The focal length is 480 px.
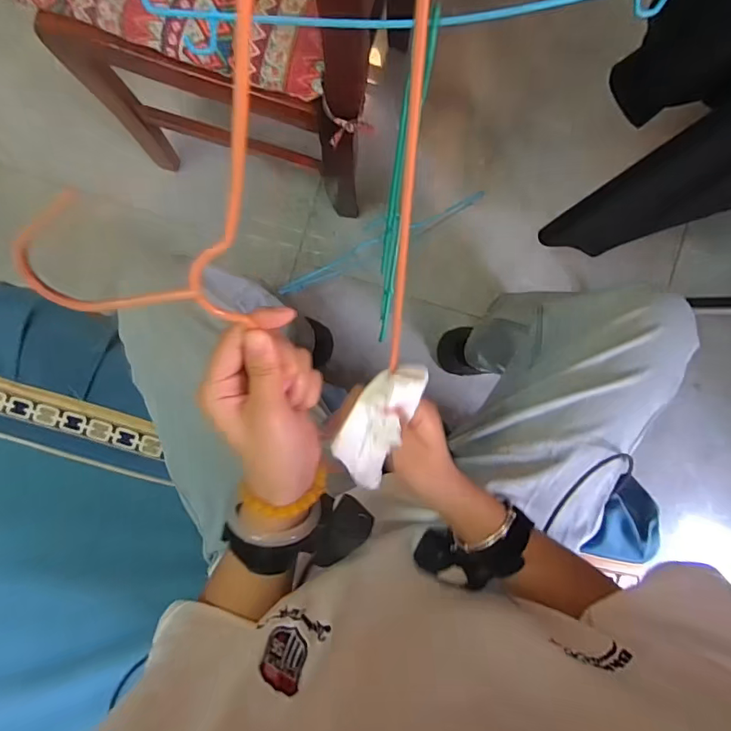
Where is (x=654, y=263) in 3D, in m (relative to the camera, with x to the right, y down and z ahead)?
(0.649, -0.229, 1.072)

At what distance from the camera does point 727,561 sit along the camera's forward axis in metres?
1.08

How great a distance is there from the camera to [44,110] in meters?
1.22

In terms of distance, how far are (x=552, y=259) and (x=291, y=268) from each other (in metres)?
0.57

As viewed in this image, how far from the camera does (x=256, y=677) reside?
0.28 metres

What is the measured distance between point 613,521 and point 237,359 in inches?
21.38

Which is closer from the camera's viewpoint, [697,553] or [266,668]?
[266,668]

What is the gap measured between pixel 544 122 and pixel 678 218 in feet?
1.83

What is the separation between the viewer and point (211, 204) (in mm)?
1099

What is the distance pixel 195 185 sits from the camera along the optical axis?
106.8cm

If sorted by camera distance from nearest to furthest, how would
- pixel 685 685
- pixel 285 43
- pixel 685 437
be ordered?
pixel 685 685 → pixel 285 43 → pixel 685 437

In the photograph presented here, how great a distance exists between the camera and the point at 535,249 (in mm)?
1034

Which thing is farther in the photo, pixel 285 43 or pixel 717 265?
pixel 717 265

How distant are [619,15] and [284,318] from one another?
1257mm

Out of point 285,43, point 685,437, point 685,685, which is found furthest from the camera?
point 685,437

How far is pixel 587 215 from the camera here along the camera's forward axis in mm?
810

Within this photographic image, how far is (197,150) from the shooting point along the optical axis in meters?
1.03

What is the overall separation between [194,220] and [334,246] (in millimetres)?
337

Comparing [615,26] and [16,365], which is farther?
[615,26]

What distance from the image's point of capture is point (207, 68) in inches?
23.04

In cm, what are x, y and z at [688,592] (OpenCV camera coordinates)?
(24.8, 17.4, 36.5)

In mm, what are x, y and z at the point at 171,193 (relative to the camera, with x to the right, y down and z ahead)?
(-430, -381, 1056)

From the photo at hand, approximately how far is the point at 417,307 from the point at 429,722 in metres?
0.81
